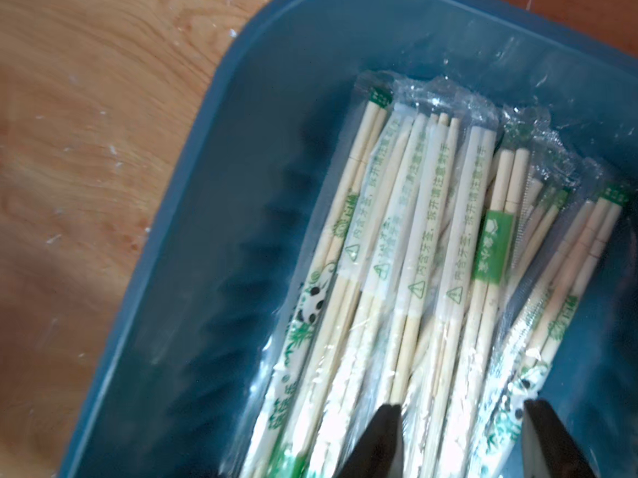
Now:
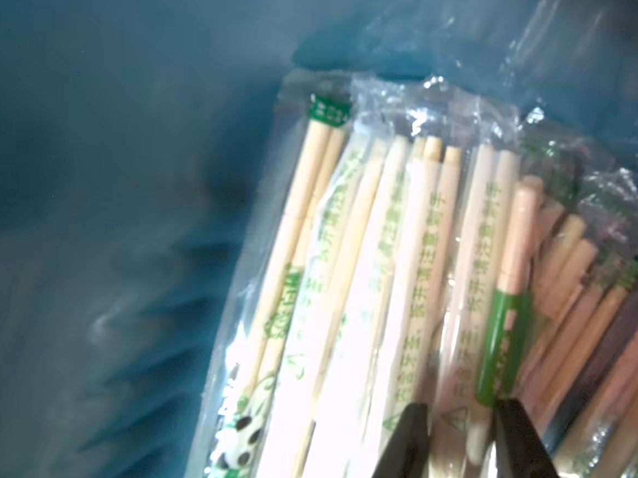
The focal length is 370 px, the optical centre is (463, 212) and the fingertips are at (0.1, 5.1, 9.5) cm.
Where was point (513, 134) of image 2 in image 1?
[491, 119]
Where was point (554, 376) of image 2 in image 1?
[516, 265]
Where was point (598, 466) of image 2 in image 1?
[540, 318]
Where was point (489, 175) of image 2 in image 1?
[479, 142]
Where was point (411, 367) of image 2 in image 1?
[427, 252]
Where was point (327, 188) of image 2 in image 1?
[376, 143]
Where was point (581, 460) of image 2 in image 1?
[531, 316]
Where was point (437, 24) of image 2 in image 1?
[445, 50]
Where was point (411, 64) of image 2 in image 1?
[429, 69]
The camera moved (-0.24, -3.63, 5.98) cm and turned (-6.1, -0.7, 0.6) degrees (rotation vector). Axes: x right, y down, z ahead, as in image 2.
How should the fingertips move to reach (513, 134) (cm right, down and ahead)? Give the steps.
Match in image 1: (491, 119)
Lens distortion: small, but non-square pixels can throw off triangulation
Depth by eye ≈ 8.8 cm
Right of the camera ≈ 1.2 cm
Down from the camera ≈ -1.7 cm
From the fingertips = (right, down, depth) − fingertips = (1.2, -1.7, 8.8) − (0.1, 5.1, 9.5) = (1.1, -6.8, -0.7) cm
Would the fingertips close on that exact spot? no
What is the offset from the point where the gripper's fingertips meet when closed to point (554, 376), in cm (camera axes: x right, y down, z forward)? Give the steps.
Match in image 1: (516, 265)
Lens distortion: small
Without the rotation = (516, 265) rotated by (6.1, 0.7, -0.6) degrees = (520, 225)
Shift in y = 225 − 376 = -151 px
Pixels from centre = 225 − 212 = 13 px
Depth = (focal length × move down − pixels from centre × move ahead) / shift = (370 × (-3.63) − 13 × 5.98) / (-151) = (-1343.1 − 77.74) / (-151) = -1420.84 / (-151) = 9.4 cm
Right of the camera ≈ 2.3 cm
Down from the camera ≈ 3.9 cm
From the fingertips = (right, down, depth) − fingertips = (2.3, 3.9, 9.4) − (0.1, 5.1, 9.5) = (2.2, -1.2, -0.1) cm
Would the fingertips close on that exact spot? maybe
